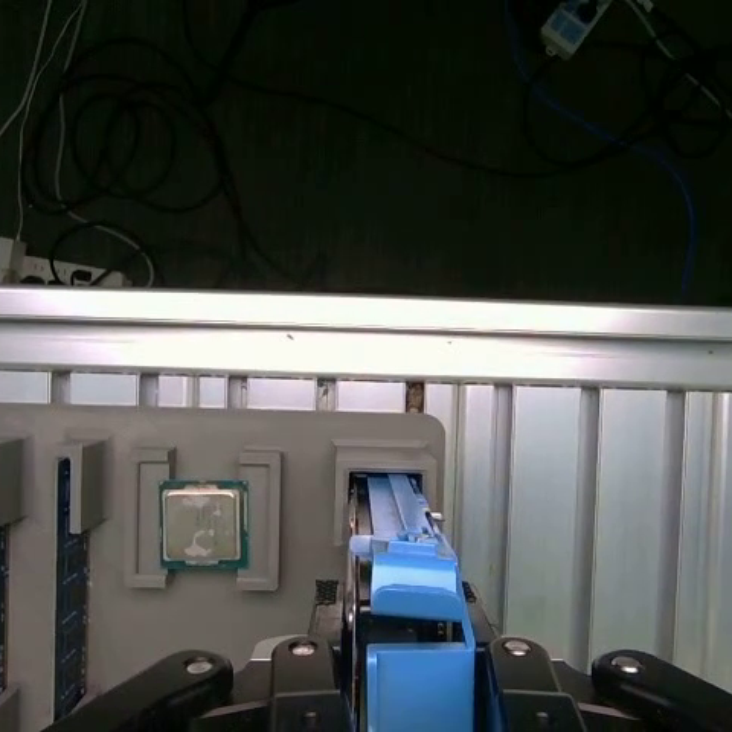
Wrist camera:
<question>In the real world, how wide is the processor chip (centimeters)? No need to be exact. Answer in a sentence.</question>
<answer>Side to side, the width of the processor chip is about 4 centimetres.</answer>
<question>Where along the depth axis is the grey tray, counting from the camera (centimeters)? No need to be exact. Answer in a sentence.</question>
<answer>The grey tray lies at roughly 26 centimetres from the camera.</answer>
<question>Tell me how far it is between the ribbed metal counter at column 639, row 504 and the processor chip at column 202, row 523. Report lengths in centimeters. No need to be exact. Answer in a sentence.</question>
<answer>The Euclidean distance from the ribbed metal counter to the processor chip measures 20 centimetres.</answer>
